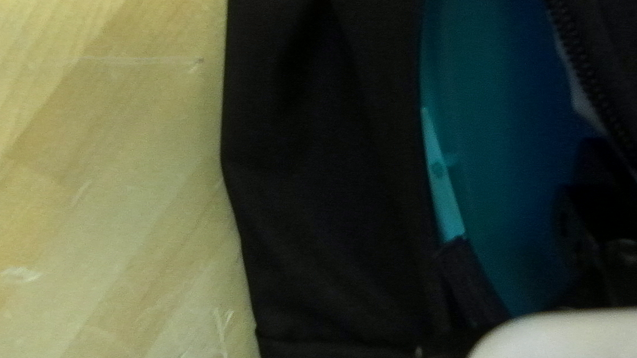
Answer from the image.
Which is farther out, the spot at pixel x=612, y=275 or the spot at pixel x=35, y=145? The spot at pixel x=35, y=145
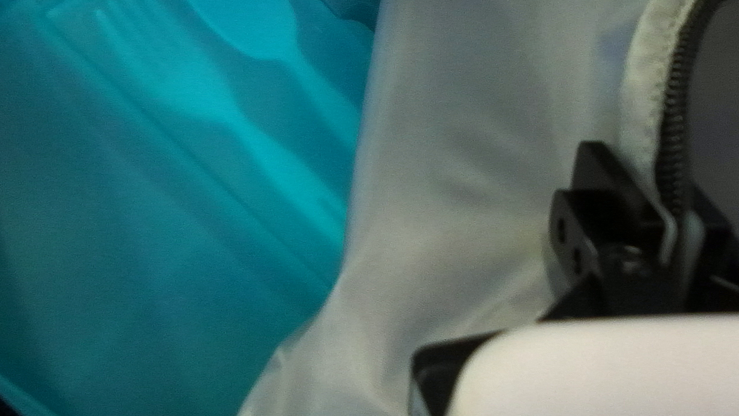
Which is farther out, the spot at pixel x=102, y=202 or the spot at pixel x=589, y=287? The spot at pixel x=102, y=202
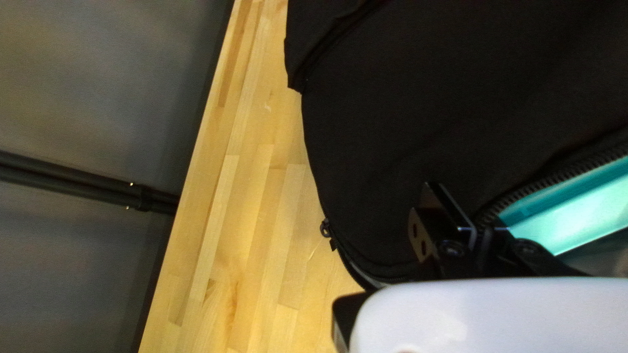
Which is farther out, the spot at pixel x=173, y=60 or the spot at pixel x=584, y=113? The spot at pixel x=173, y=60
